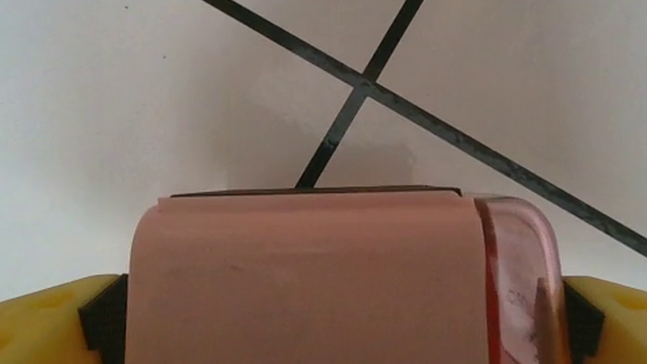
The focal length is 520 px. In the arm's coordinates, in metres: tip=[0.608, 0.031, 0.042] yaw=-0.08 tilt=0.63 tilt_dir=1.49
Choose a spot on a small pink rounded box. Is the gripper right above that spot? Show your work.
Small pink rounded box: pixel (309, 305)
Going straight down, the gripper lands at: (341, 301)
Error right in the picture ≈ -0.004 m
Error up in the picture ≈ 0.004 m
Picture right, in the arm's axes = (cos(yaw), sin(yaw)) = (cos(-0.08), sin(-0.08)) = (0.997, -0.080)
Picture up, in the arm's axes = (-sin(yaw), cos(yaw)) = (0.080, 0.997)
Move = error right × picture right + error up × picture up = -0.004 × (0.997, -0.080) + 0.004 × (0.080, 0.997) = (-0.004, 0.004) m
New position = tip + move = (0.608, 0.031) + (-0.004, 0.004) = (0.604, 0.035) m
Distance to move = √((-0.004)² + 0.004²) = 0.006 m
Lined up (within 0.02 m)? 0.006 < 0.02, so yes
